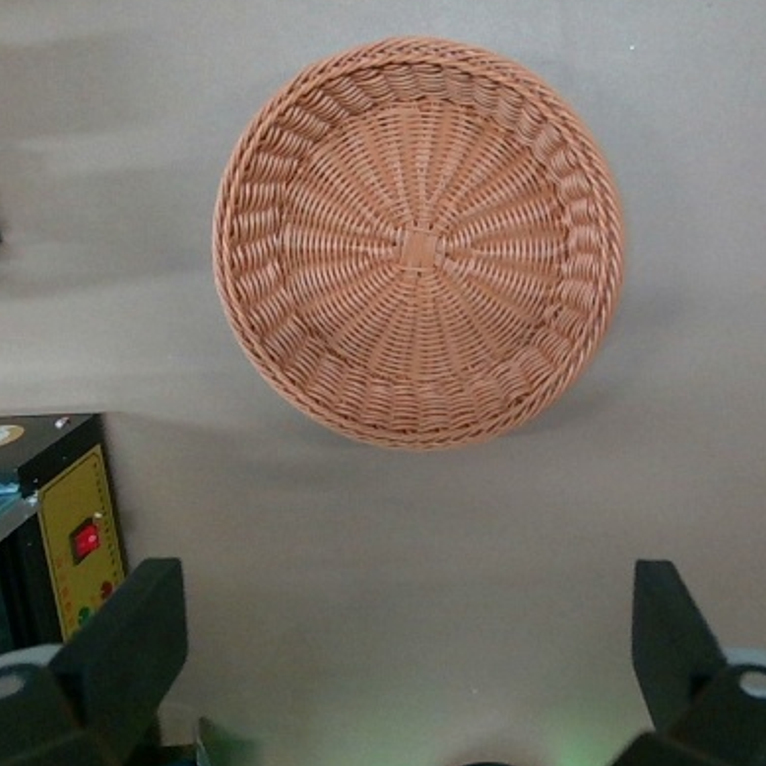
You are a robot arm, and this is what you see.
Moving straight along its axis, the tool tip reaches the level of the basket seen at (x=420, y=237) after 43.2 cm.
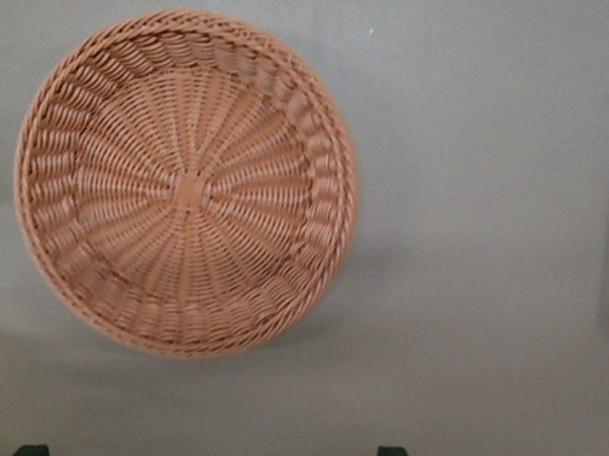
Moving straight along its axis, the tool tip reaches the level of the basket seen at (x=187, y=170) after 36.0 cm.
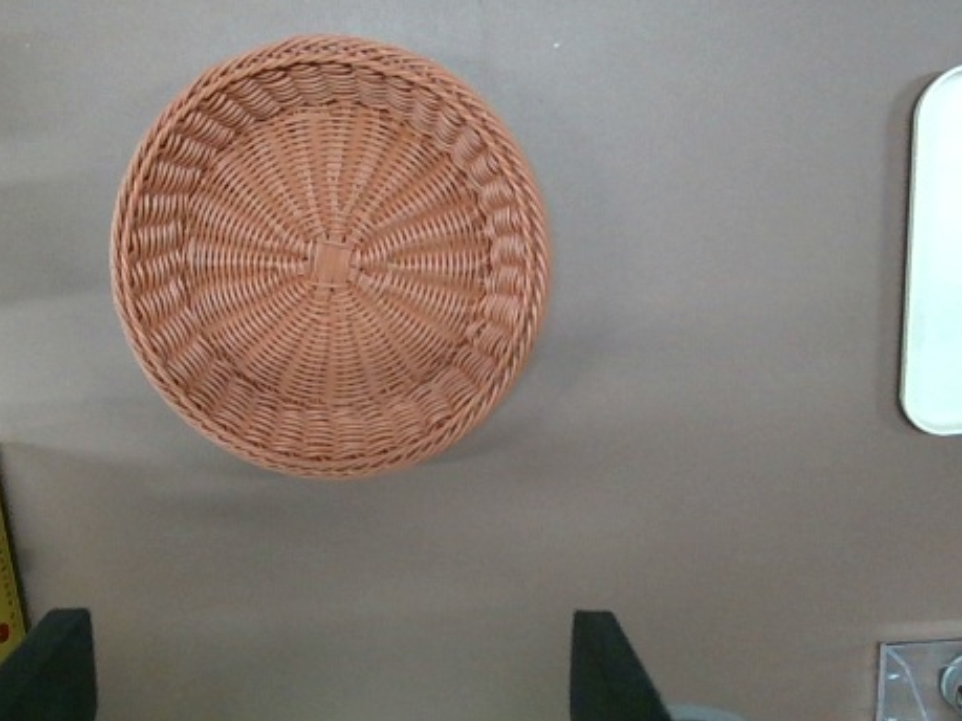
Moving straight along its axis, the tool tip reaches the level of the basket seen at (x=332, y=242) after 43.1 cm.
